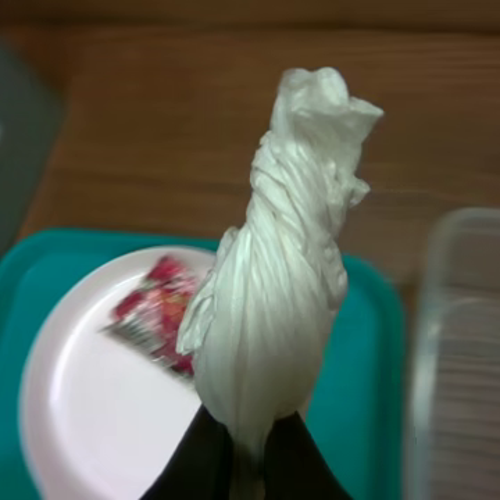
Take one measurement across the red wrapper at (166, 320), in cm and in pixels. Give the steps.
Actual span ≈ 6.1 cm
Opposite edges: (145, 352), (196, 278)
Span in the image = √((196 - 145)² + (352 - 278)²) = 90 px
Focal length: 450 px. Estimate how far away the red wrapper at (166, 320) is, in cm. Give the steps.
Depth = focal length · actual span / span in the image = 450 · 6.1 / 90 = 30.5 cm
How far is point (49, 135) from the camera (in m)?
0.394
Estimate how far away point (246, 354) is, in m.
0.080
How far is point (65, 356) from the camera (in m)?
0.314
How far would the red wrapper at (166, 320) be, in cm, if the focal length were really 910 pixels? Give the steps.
Depth = focal length · actual span / span in the image = 910 · 6.1 / 90 = 61.7 cm
